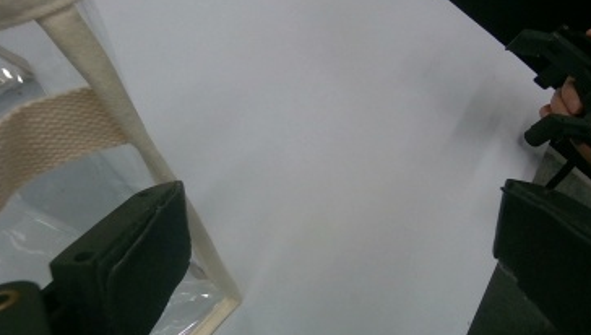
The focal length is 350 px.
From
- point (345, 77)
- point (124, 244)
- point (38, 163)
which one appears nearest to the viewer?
point (124, 244)

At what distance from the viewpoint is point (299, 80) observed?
0.370m

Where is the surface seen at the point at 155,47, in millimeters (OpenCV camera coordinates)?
(-131, -111, 334)

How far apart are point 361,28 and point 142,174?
1.027 ft

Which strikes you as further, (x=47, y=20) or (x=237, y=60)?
(x=237, y=60)

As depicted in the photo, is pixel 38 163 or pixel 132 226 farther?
pixel 38 163

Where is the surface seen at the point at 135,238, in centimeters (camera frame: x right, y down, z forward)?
(-3.2, 1.4, 7.1)

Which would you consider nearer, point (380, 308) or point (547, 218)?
point (547, 218)

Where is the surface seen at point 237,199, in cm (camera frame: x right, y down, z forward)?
(-4.7, 2.6, 29.2)

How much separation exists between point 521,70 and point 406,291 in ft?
1.303

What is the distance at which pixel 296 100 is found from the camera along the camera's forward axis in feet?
1.172

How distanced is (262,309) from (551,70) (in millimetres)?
375

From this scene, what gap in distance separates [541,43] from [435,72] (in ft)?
0.405

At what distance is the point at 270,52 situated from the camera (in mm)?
374

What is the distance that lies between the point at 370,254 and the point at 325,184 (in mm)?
74

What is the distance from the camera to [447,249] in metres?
0.330

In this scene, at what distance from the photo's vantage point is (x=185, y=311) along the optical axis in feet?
0.787

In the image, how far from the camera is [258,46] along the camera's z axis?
37.4 cm

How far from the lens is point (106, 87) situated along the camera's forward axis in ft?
0.367

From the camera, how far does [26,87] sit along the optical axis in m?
0.279

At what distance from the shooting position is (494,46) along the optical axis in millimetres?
510

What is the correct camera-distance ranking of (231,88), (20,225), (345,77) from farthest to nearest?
(345,77), (231,88), (20,225)
